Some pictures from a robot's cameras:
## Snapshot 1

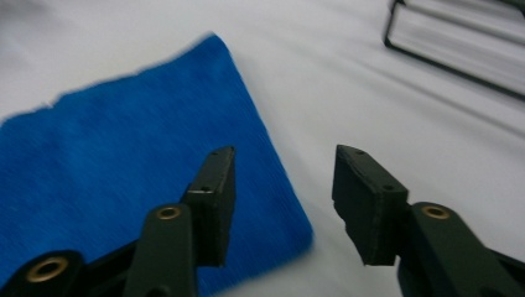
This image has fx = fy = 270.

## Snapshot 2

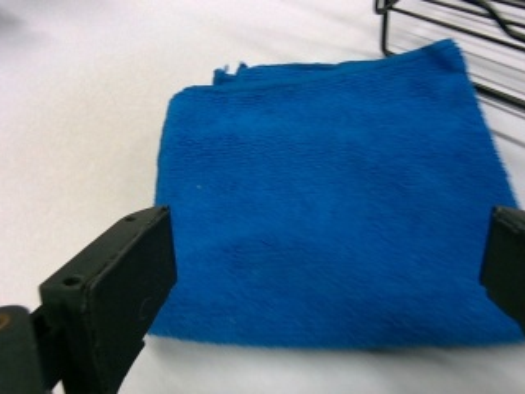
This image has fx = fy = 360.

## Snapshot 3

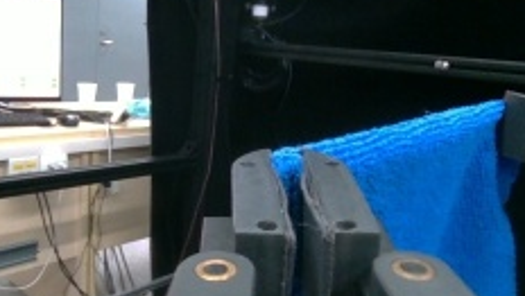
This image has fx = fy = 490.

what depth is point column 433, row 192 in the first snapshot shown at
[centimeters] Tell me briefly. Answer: 13.9 cm.
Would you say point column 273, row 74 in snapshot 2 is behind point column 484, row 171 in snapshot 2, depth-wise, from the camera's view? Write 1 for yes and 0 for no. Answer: 1
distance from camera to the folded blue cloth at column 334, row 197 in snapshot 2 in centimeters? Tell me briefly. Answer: Approximately 16.0 cm.
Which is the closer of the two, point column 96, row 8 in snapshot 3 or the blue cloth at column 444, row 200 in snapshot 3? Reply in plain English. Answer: The blue cloth at column 444, row 200 in snapshot 3, it seems.
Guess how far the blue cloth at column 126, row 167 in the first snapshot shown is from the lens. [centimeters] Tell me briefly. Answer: 16.2 cm, roughly.
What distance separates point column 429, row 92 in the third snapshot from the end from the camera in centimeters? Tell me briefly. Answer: About 17.3 cm.
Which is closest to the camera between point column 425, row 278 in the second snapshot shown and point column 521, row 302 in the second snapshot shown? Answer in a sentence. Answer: Point column 521, row 302 in the second snapshot shown is the nearer one.
